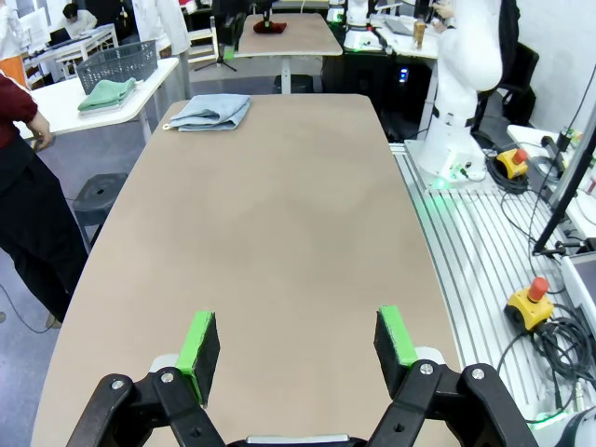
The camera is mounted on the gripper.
100 cm — is the towel seen at <212, 111> closer than that to the camera? yes
72 cm — is the basket seen at <116, 65> closer than that to the camera? no
180 cm — is pixel <103, 14> closer than that to the camera? no
24 cm — is pixel <547, 230> closer than that to the camera? no
30 cm — is pixel <140, 234> closer than that to the camera? no
47 cm — is pixel <568, 262> closer than that to the camera? no
Work out how far pixel <122, 132> is from the camera's viewpoint. 259.5 cm
If I'm looking through this camera, how far away is pixel <239, 130>? 80.9 cm
